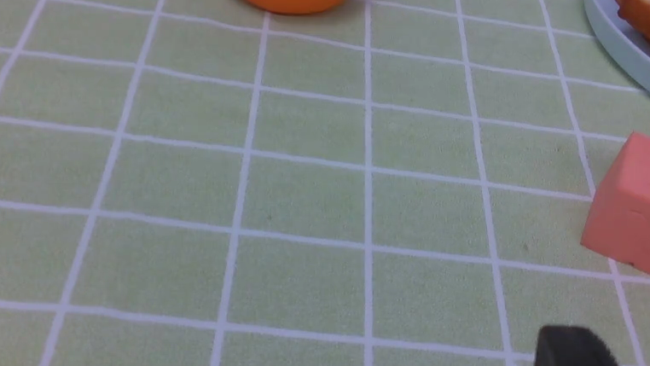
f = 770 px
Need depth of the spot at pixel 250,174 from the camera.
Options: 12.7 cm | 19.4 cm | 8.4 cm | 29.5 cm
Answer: 29.5 cm
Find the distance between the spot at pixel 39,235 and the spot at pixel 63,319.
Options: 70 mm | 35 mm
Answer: 35 mm
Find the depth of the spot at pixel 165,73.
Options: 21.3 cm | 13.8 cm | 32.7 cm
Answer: 32.7 cm
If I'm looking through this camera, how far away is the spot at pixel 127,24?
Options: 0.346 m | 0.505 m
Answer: 0.346 m
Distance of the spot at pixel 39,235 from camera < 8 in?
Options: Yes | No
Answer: No
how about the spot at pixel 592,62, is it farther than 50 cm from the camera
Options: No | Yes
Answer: No
